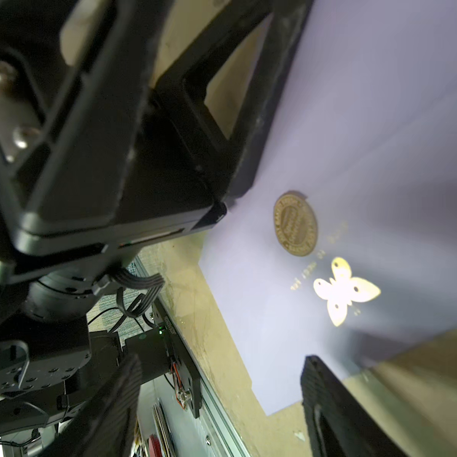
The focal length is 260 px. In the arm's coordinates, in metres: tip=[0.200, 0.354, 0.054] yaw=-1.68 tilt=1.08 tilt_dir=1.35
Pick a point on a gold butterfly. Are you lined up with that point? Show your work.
Gold butterfly: pixel (346, 289)
Where the gripper would land if it went straight down: (306, 332)
Gap right in the picture: about 0.016 m
Gap up in the picture: about 0.030 m
Picture right, in the arm's axes = (cos(yaw), sin(yaw)) = (cos(-1.68), sin(-1.68)) = (-0.109, -0.994)
Picture up, in the arm's axes = (-sin(yaw), cos(yaw)) = (0.994, -0.109)
Move = gap right * picture right + gap up * picture up = 0.016 * (-0.109, -0.994) + 0.030 * (0.994, -0.109) = (0.028, -0.019) m
Goal = tip + move = (0.200, 0.354) + (0.028, -0.019) = (0.228, 0.335) m
Length of the move = sqrt(0.028^2 + (-0.019)^2) = 0.034 m
Lined up (within 0.02 m)? 0.034 >= 0.02, so no
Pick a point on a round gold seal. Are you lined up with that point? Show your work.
Round gold seal: pixel (296, 224)
Where the gripper would land if it went straight down: (306, 332)
Gap right in the picture: about -0.010 m
Gap up in the picture: about 0.044 m
Picture right, in the arm's axes = (cos(yaw), sin(yaw)) = (cos(-1.68), sin(-1.68)) = (-0.109, -0.994)
Picture up, in the arm's axes = (-sin(yaw), cos(yaw)) = (0.994, -0.109)
Move = gap right * picture right + gap up * picture up = -0.010 * (-0.109, -0.994) + 0.044 * (0.994, -0.109) = (0.045, 0.005) m
Goal = tip + move = (0.200, 0.354) + (0.045, 0.005) = (0.245, 0.359) m
Length of the move = sqrt(0.045^2 + 0.005^2) = 0.045 m
Lined up (within 0.02 m)? 0.045 >= 0.02, so no
